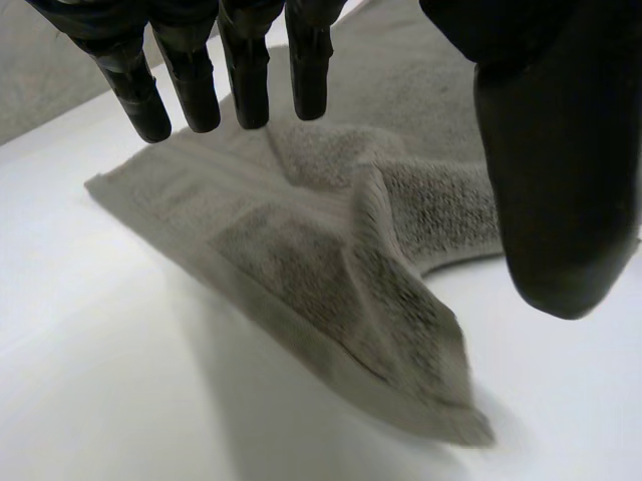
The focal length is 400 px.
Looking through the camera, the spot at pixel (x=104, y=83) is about 67.4cm away.
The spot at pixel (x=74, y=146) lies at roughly 55.0cm from the camera.
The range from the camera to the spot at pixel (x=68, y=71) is 63.9cm.
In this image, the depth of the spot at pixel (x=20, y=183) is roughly 51.3cm.
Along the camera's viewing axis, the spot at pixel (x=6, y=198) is 49.4cm out.
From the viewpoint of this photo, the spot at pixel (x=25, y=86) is 61.9cm away.
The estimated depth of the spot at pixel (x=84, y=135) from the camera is 57.1cm.
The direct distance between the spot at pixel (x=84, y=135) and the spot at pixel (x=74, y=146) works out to 2.9cm.
